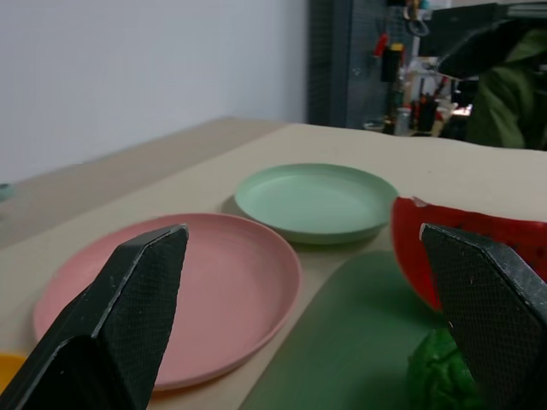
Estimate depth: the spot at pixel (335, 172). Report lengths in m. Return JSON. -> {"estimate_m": 0.49}
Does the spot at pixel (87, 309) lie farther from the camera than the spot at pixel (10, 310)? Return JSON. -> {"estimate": false}
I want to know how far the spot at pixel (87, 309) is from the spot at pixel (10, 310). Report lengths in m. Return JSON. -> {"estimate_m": 0.28}
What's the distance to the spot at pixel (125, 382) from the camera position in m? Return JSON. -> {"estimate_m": 0.06}
